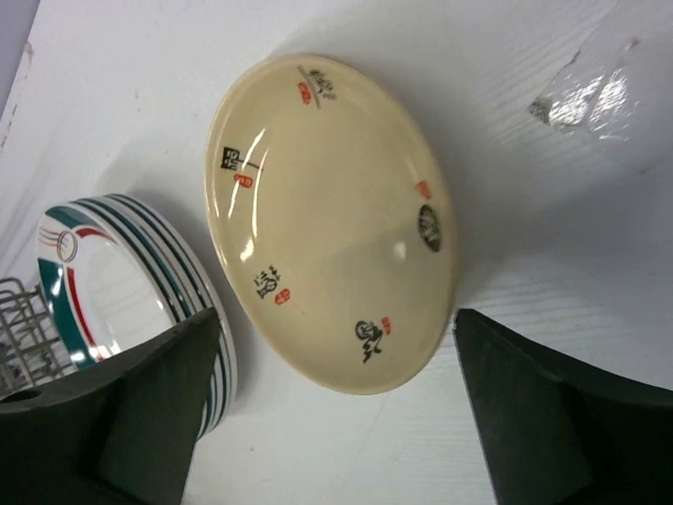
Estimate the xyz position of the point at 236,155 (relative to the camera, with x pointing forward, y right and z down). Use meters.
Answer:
(0.224, -0.057, -0.054)

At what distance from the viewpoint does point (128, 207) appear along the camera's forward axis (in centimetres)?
26.6

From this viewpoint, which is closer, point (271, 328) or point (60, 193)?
point (271, 328)

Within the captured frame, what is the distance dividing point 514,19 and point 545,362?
0.384 ft

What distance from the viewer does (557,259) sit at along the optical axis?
0.156 metres

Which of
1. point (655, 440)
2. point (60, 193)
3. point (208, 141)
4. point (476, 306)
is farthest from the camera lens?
point (60, 193)

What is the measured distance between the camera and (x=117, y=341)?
34.9cm

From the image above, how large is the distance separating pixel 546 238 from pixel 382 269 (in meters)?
0.075

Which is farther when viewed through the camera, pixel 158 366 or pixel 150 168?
pixel 150 168

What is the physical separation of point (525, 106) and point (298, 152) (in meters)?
0.110

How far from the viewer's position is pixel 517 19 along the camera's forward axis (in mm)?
140

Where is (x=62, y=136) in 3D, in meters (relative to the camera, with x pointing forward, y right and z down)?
(0.363, -0.248, -0.106)

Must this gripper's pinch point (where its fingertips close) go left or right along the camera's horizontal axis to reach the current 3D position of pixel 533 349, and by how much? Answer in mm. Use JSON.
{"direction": "right", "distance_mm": 49}

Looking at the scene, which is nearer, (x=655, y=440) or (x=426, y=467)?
(x=655, y=440)

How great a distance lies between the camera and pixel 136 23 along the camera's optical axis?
0.258m

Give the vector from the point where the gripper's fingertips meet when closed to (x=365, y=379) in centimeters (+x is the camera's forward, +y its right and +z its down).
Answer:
(4.8, 1.3, 3.6)

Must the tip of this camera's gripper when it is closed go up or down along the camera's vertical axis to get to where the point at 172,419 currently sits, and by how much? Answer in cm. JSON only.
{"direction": "down", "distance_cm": 2.0}

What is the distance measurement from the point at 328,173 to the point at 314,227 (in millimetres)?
32

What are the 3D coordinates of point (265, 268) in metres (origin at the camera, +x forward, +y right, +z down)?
(0.245, -0.045, 0.008)

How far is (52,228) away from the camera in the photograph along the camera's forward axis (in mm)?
303

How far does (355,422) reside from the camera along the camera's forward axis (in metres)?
0.250

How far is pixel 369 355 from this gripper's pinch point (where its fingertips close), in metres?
0.059

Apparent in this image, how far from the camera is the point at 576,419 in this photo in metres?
0.075

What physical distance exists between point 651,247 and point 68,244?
1.177 ft

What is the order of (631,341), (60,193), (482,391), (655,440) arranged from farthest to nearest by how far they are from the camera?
1. (60,193)
2. (631,341)
3. (482,391)
4. (655,440)

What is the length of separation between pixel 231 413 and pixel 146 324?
9.9 cm

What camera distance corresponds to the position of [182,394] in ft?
0.378
